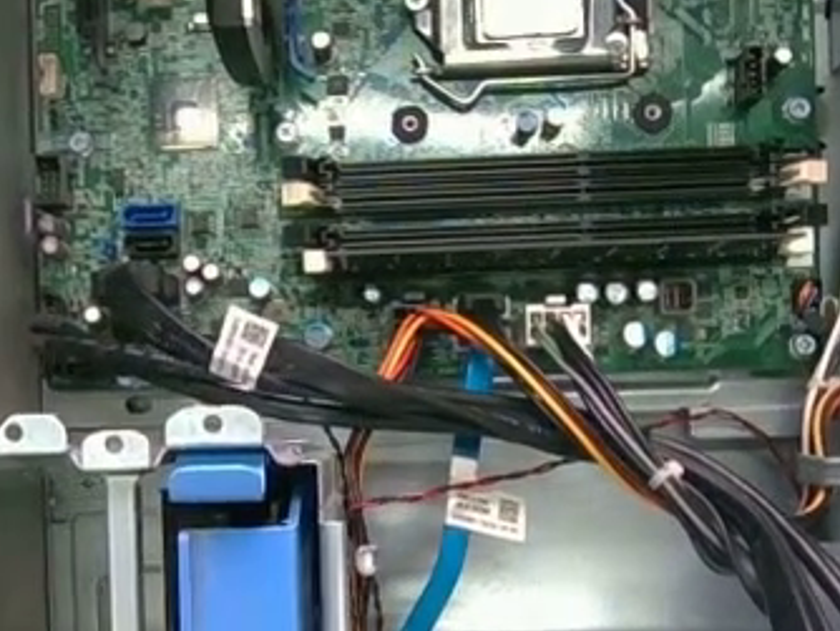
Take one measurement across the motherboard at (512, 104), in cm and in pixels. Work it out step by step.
True span ≈ 24.6 cm
Edges: (36, 104), (818, 104)
Span in the image = 818 − 36 = 782 px
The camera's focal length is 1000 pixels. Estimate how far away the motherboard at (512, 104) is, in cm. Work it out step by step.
Depth = focal length × true span ÷ span in the image = 1000 × 24.6 ÷ 782 = 31.5 cm
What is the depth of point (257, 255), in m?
0.32
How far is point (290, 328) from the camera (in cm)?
31.7
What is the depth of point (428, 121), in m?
0.32
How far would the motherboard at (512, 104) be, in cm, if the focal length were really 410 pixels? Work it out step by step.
Depth = focal length × true span ÷ span in the image = 410 × 24.6 ÷ 782 = 12.9 cm
